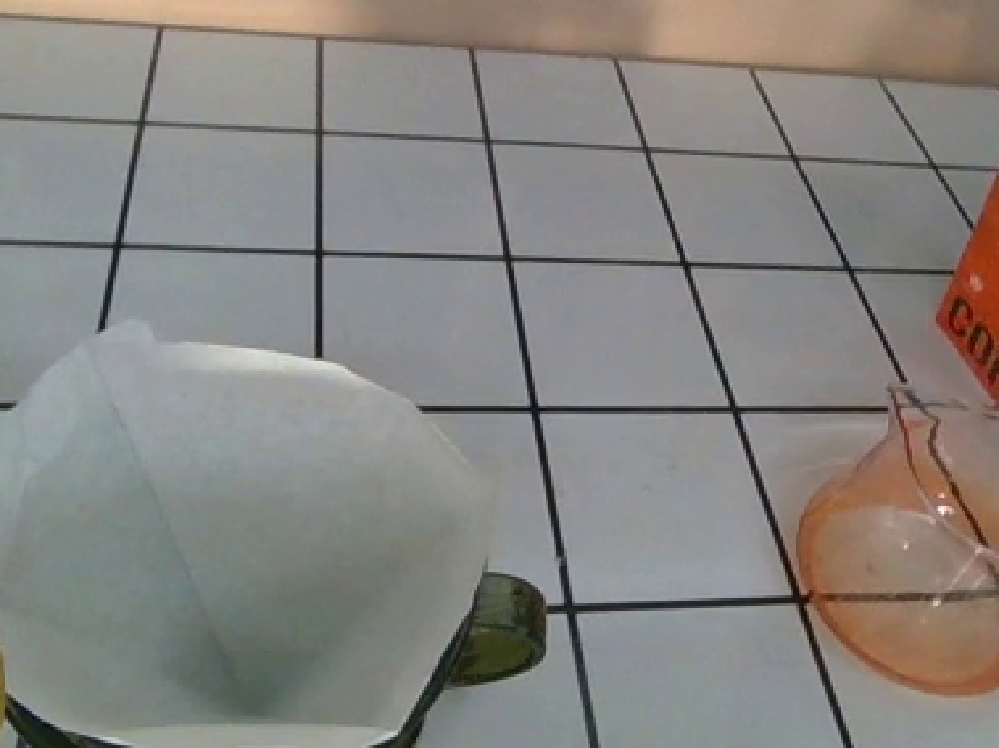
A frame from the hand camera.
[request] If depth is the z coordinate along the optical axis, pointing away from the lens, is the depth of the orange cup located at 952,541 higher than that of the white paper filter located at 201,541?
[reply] yes
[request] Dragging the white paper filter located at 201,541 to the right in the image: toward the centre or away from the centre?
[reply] toward the centre
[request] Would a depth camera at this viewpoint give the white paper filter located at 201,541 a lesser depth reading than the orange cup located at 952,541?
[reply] yes
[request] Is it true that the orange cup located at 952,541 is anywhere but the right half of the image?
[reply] no
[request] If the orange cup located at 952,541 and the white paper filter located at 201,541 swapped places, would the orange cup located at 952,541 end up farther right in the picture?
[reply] no
